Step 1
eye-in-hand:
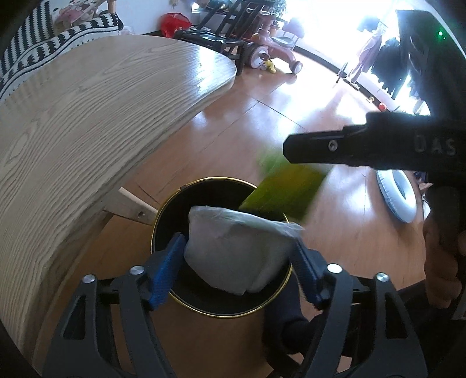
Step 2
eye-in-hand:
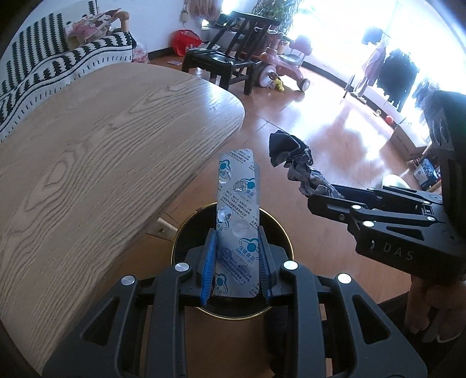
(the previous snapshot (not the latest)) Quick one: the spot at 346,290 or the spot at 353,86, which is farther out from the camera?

the spot at 353,86

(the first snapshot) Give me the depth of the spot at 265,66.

4.2 ft

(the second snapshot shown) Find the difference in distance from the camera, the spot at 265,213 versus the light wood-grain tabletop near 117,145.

0.7 ft

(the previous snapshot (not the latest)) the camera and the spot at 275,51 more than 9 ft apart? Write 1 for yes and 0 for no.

0

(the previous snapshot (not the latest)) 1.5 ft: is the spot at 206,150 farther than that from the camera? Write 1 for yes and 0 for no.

1

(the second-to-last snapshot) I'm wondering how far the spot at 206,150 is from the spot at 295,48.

9.8 ft

